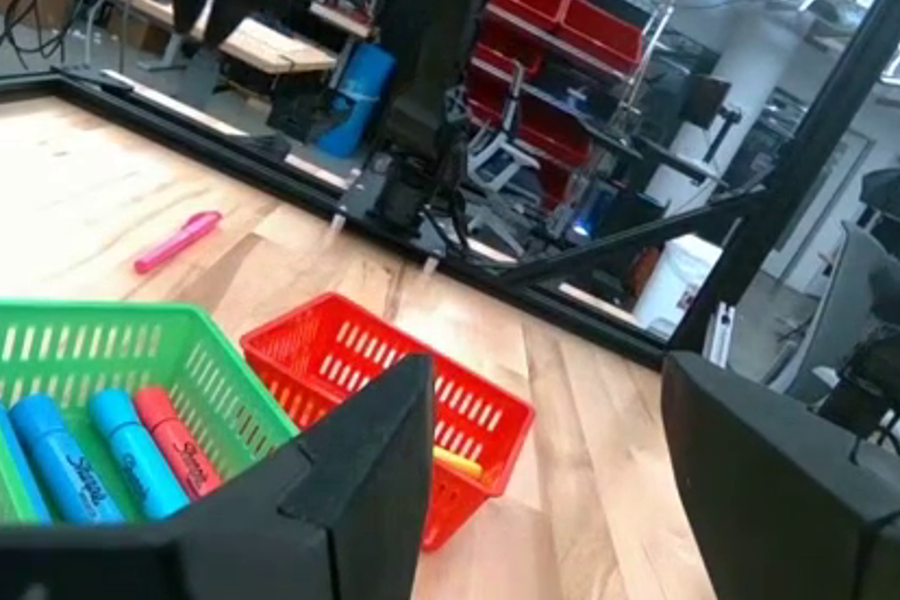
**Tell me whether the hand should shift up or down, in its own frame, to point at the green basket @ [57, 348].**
It's down in the gripper's frame.

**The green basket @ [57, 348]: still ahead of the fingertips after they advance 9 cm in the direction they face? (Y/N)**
Y

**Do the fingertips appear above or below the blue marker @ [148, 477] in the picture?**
The fingertips appear above the blue marker @ [148, 477] in the picture.

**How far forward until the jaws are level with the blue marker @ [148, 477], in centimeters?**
Roughly 15.0 cm ahead of the tips.

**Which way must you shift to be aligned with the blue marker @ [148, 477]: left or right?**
Left, as far as I can tell.

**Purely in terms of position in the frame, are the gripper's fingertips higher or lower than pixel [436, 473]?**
In the frame, the gripper's fingertips appear higher than pixel [436, 473].

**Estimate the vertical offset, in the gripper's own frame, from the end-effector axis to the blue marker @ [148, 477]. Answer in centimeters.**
It's 12.9 cm down.

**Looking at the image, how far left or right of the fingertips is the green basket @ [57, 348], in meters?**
It comes to 0.205 m left.

